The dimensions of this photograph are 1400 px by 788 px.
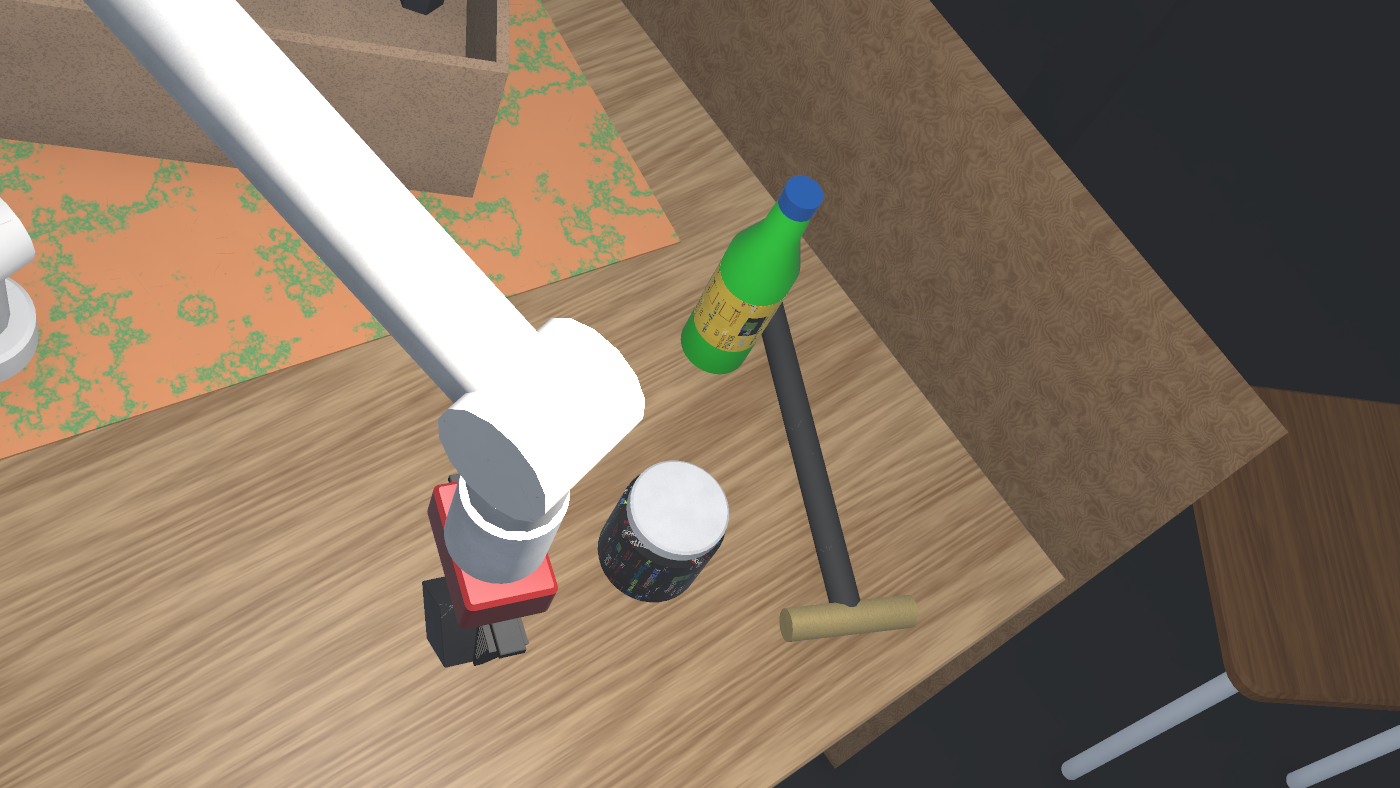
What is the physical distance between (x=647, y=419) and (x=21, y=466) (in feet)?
1.576

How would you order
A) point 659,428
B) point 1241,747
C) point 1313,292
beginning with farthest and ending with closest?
point 1313,292
point 1241,747
point 659,428

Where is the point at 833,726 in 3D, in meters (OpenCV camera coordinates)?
(0.104, 0.260, 1.245)

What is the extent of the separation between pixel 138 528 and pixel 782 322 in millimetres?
551

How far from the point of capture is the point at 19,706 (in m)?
1.081

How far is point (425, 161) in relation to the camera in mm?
1327

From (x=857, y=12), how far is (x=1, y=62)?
2.497ft

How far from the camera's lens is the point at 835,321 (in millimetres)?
1429

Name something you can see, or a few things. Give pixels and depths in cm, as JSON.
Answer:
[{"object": "bottle", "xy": [750, 282], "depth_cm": 124.7}]

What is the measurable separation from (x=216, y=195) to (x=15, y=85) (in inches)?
6.72

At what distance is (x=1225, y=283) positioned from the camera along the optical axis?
2.872 meters

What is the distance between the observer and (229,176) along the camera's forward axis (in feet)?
4.320

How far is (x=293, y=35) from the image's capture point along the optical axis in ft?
3.909

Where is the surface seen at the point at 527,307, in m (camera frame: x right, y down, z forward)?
(-0.145, -0.073, 1.344)

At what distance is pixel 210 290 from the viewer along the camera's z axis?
4.145 feet

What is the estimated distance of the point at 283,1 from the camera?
1412 mm

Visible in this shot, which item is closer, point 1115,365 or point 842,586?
point 842,586

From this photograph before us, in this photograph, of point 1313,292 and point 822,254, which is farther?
point 1313,292
